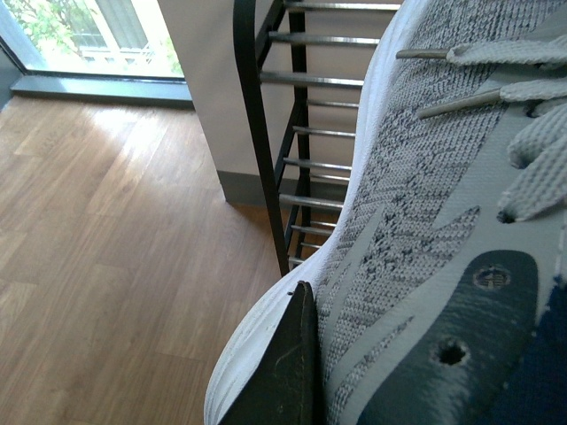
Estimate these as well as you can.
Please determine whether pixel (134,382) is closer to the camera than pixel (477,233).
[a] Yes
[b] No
[b]
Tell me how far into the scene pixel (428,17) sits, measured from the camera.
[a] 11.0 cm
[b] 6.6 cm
[a]
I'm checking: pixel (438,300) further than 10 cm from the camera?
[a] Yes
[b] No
[b]
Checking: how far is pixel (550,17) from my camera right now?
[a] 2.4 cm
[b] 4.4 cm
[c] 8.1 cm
[c]
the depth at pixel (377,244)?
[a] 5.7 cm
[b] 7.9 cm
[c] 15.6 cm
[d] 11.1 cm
[b]
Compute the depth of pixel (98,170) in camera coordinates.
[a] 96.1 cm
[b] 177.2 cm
[a]
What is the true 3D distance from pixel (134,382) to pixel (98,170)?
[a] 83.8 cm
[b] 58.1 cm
[b]
